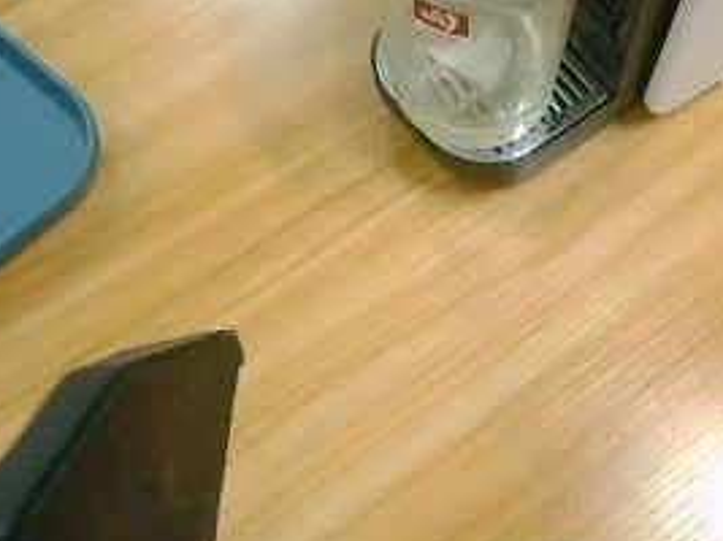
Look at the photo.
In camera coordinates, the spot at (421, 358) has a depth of 31.5 centimetres.
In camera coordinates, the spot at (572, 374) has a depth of 30.8 centimetres.
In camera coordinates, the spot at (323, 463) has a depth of 30.0 centimetres.
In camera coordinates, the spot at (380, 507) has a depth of 29.2 centimetres.
